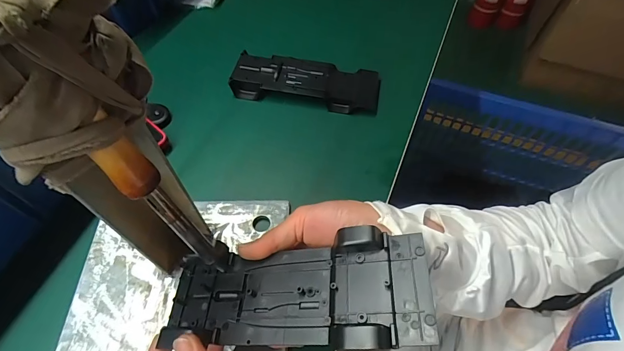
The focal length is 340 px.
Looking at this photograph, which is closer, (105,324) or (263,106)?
(105,324)

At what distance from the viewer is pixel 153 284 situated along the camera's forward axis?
31.7 centimetres

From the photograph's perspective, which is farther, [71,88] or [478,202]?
[478,202]

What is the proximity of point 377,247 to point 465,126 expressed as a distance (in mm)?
911

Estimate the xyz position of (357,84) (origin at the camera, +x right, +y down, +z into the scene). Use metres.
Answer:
(0.061, -0.123, 0.454)

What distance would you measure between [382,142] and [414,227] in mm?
184

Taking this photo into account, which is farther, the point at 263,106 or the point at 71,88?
the point at 263,106

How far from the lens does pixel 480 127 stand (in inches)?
39.46

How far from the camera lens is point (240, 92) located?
1.501 ft

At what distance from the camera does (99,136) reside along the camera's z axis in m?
0.163

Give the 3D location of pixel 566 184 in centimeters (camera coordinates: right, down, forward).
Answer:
(78.6, 2.6, 104.4)

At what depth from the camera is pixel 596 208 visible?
0.917 feet

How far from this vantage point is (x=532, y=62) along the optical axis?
1394mm

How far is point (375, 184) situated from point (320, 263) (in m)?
0.166

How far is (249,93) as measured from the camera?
1.491 feet

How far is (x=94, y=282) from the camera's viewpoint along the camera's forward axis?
318 millimetres

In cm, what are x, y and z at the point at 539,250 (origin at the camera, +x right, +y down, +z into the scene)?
(20.8, 6.8, 30.9)

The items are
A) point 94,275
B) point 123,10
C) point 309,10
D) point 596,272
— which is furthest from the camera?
point 309,10

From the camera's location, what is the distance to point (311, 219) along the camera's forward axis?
10.26 inches

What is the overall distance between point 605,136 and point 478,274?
34.98 inches

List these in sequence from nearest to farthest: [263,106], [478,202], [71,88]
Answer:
1. [71,88]
2. [263,106]
3. [478,202]

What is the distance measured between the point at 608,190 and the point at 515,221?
3.01 inches

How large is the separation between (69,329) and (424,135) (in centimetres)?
100.9
